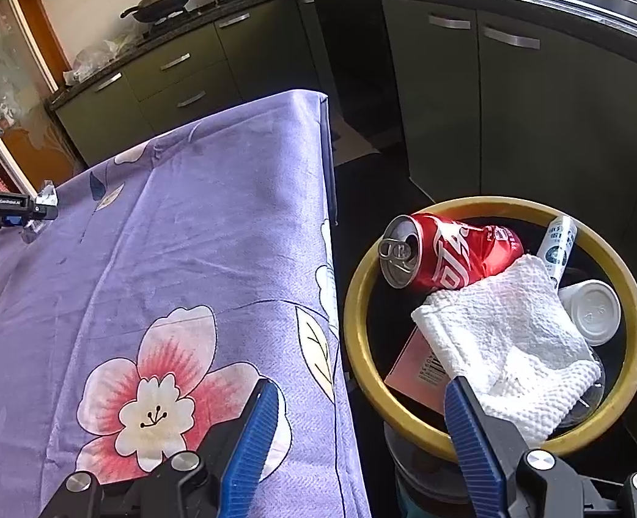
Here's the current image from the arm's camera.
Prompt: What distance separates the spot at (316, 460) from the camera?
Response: 17.8 centimeters.

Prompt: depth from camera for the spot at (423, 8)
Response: The depth is 69.4 centimeters.

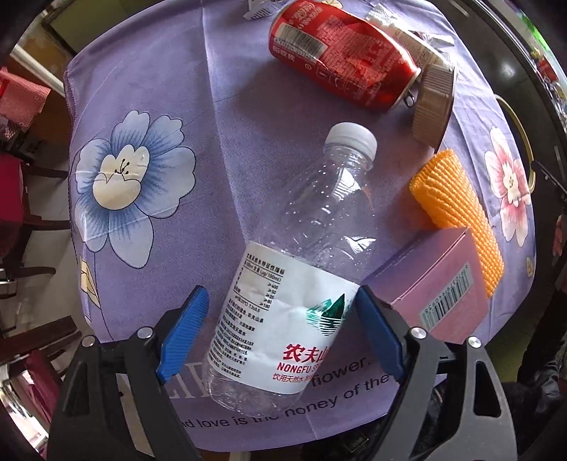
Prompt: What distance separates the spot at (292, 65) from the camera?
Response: 13.4 centimeters.

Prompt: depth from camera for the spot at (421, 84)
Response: The depth is 10.6 centimeters.

